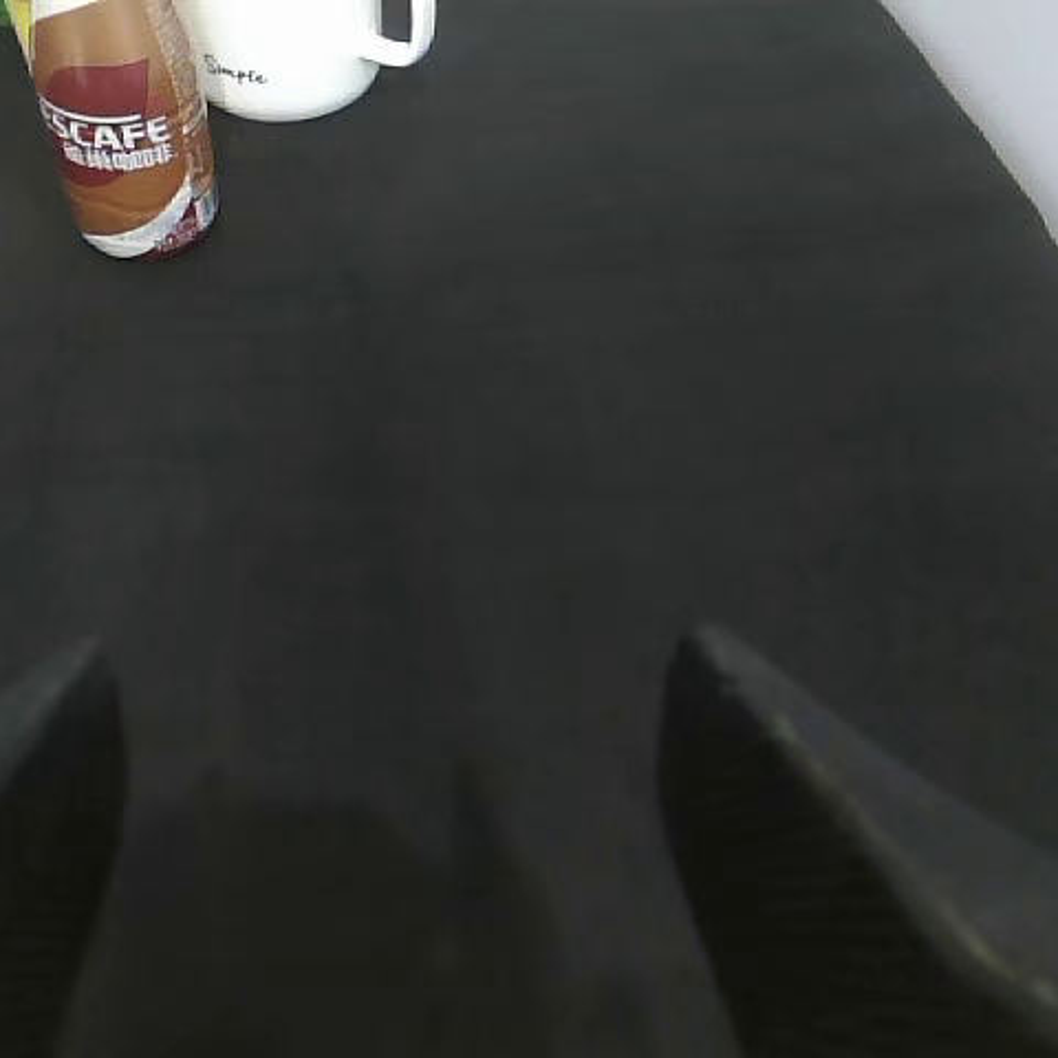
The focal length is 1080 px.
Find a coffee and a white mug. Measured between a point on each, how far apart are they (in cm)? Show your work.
Coffee: at (126, 137), depth ≈ 34.7 cm
White mug: at (289, 54), depth ≈ 42.8 cm
Difference across the image ≈ 7.3 cm
Depth difference = 42.8 - 34.7 = 8.1 cm
Total distance = √(difference across the image² + depth difference²) = √(7.3² + 8.1²) = 10.9 cm
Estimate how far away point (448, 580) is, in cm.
31.4
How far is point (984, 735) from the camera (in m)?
0.287
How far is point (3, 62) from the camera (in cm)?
46.9
